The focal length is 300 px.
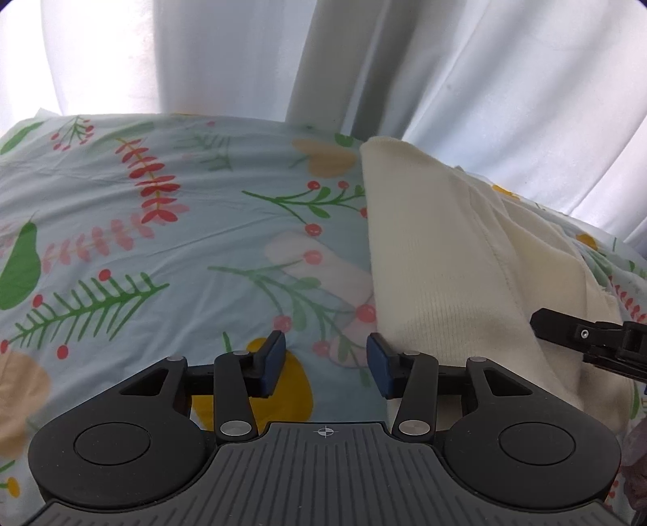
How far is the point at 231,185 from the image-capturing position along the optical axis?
0.237 meters

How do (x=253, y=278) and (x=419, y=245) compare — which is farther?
(x=253, y=278)

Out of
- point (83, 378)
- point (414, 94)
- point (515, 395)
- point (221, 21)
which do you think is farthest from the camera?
point (414, 94)

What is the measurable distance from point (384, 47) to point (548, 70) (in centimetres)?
20.5

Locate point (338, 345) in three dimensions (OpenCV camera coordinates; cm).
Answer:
(0.8, 4.5, 17.5)

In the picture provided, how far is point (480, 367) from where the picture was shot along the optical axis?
0.084 m

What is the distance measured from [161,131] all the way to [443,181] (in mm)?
272

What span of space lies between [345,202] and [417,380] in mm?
189

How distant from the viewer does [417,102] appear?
30.1cm

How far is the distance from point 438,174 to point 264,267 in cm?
13.7

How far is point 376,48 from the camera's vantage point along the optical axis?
247 mm

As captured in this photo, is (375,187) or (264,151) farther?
(264,151)

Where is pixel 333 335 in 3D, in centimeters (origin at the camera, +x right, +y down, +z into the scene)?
(0.5, 4.0, 17.8)

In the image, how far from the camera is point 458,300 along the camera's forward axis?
12.8 centimetres

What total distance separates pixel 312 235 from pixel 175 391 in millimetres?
165

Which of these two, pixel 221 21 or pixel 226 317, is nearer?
pixel 226 317

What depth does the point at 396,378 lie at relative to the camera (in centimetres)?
9.8

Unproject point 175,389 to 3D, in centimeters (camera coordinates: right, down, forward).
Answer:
(-4.1, 3.4, 7.2)

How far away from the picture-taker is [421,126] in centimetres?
32.6

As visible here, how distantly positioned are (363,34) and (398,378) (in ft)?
0.969

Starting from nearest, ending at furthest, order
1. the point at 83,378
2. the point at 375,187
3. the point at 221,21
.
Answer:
the point at 83,378 → the point at 375,187 → the point at 221,21

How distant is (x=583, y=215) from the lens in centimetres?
38.4

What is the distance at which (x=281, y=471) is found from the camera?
0.153ft
